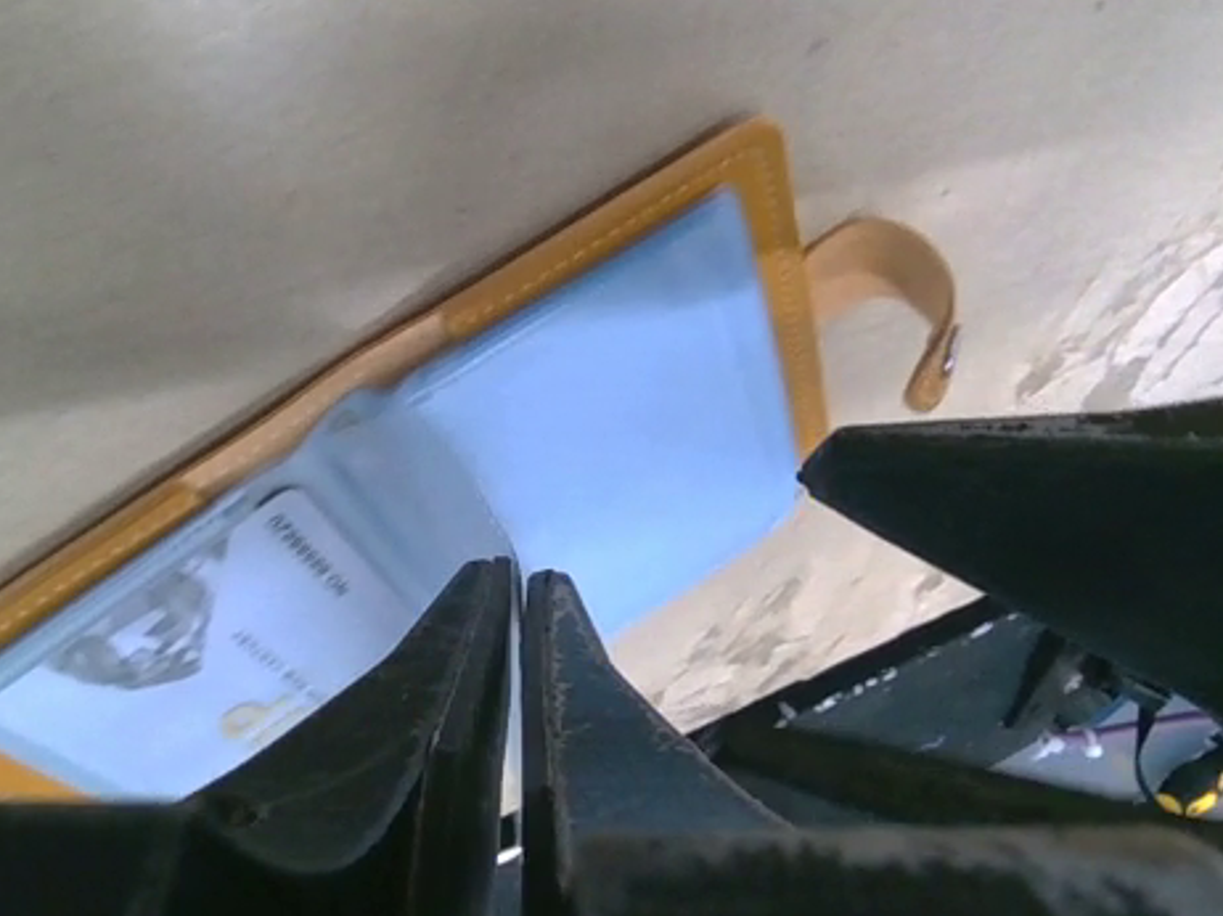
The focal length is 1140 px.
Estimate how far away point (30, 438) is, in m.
0.145
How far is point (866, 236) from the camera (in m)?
0.210
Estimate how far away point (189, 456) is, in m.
0.160
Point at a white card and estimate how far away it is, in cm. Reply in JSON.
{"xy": [199, 660], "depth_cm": 18.0}
